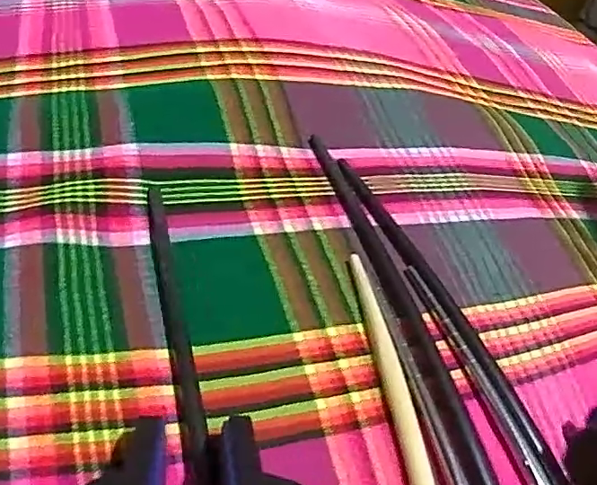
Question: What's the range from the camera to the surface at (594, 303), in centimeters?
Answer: 20.2

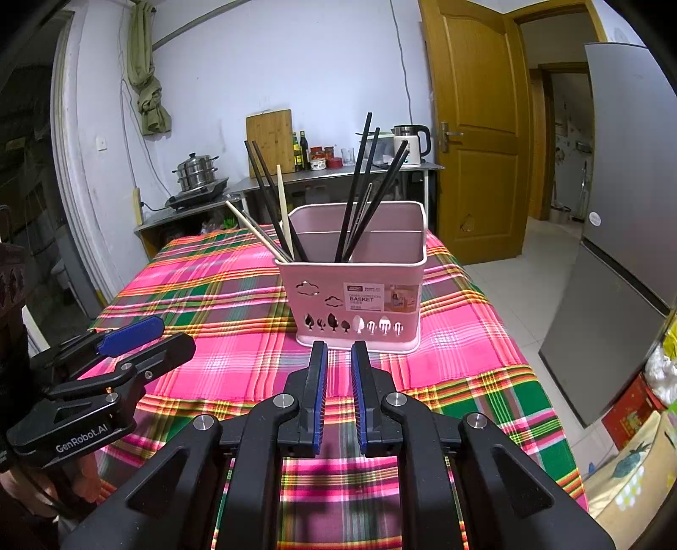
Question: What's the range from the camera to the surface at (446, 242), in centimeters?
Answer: 159.2

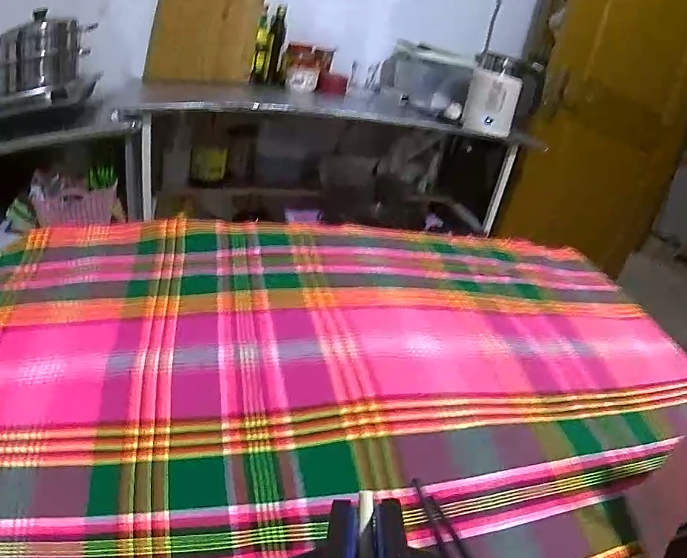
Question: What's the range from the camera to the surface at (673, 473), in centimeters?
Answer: 23.6

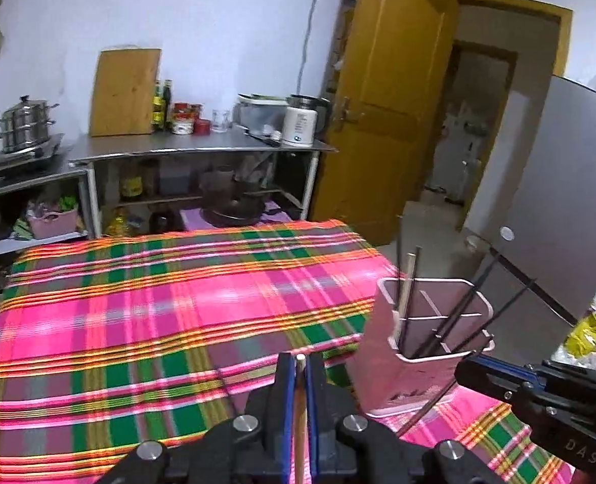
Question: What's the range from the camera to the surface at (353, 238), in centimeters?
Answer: 71.5

